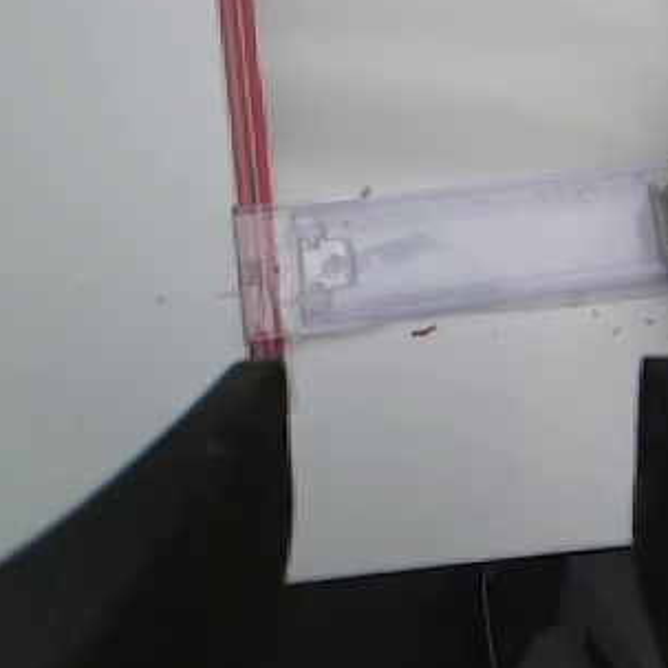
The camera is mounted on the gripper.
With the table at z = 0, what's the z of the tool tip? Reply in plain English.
To bring its tips level with the table, the hand must descend 187 millimeters.

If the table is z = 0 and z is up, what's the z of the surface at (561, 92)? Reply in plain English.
Relative to the table, the height of the surface at (561, 92) is 0 millimeters.

